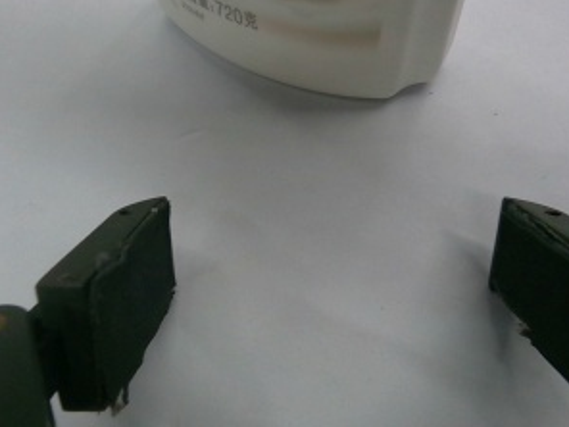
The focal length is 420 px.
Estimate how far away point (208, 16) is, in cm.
11.8
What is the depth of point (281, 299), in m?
0.103
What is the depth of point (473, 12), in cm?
14.9
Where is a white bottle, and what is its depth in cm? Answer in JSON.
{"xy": [339, 29], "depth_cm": 10.3}
